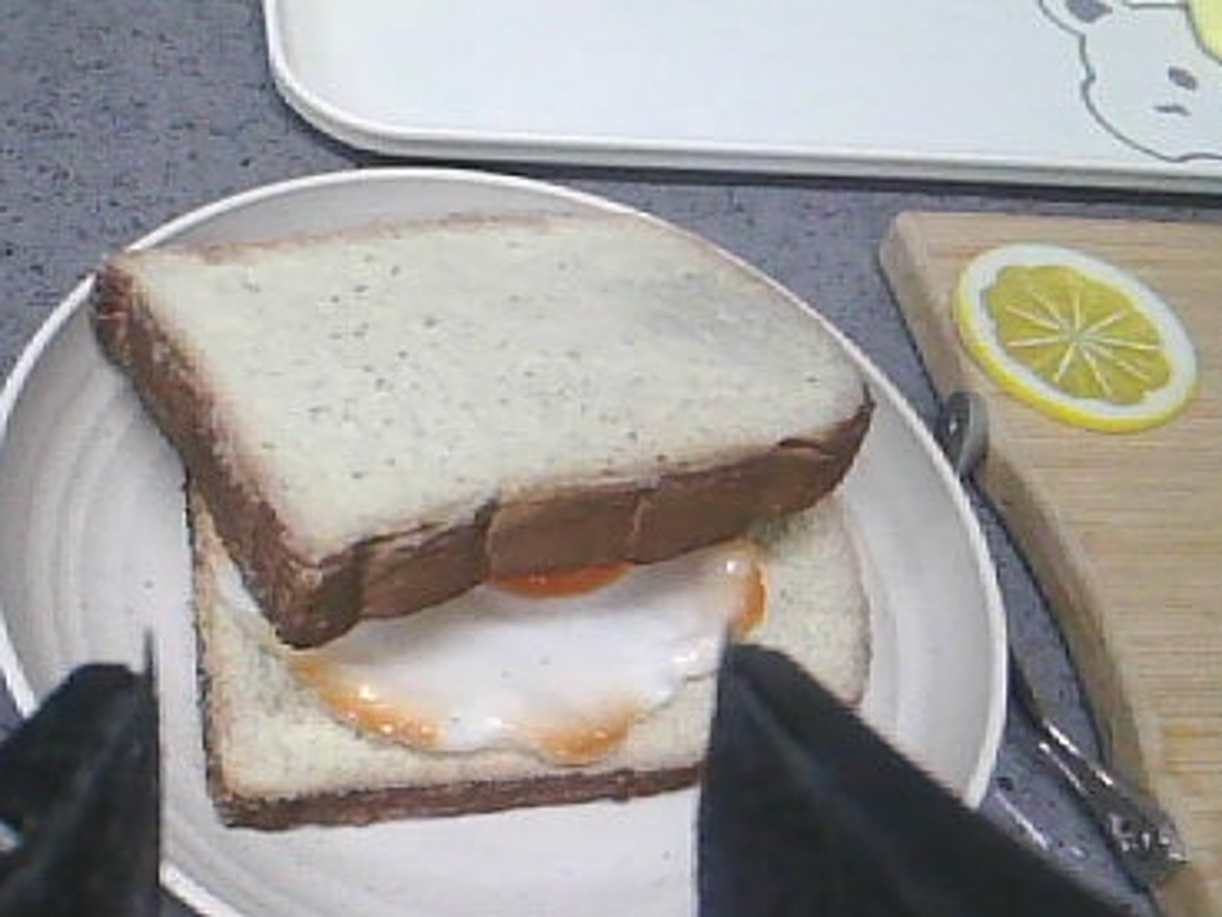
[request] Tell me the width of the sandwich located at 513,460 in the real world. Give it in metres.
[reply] 0.124 metres, roughly.
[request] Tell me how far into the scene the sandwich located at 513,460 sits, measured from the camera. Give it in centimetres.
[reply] The camera is 28.7 centimetres from the sandwich located at 513,460.
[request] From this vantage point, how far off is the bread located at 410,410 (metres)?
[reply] Approximately 0.298 metres.
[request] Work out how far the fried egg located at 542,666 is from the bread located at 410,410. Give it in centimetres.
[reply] roughly 5.3 centimetres
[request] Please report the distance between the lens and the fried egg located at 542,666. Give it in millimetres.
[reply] That's 299 millimetres.
